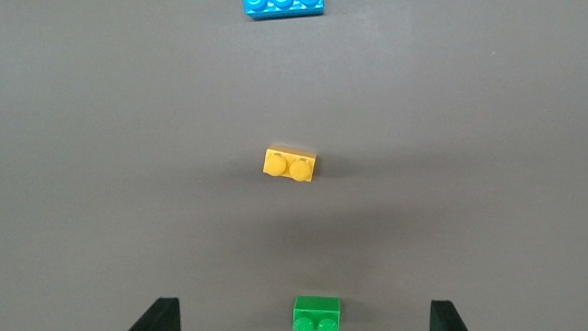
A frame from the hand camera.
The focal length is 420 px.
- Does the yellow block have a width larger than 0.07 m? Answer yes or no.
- no
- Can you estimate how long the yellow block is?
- about 0.061 m
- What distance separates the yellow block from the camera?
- about 0.532 m
